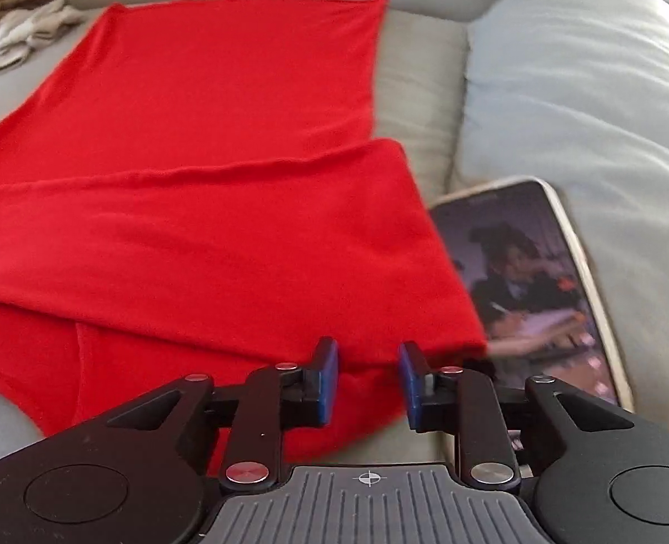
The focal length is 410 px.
Give a pixel on the phone, and its distance along the optical axis in centimeters. If something is missing from the image, reply "N/A".
=> column 526, row 286, 19 centimeters
Give a pixel on a pale cushion, and its distance along the optical axis in centimeters. If something is missing from the image, reply "N/A".
=> column 615, row 102, 24 centimeters
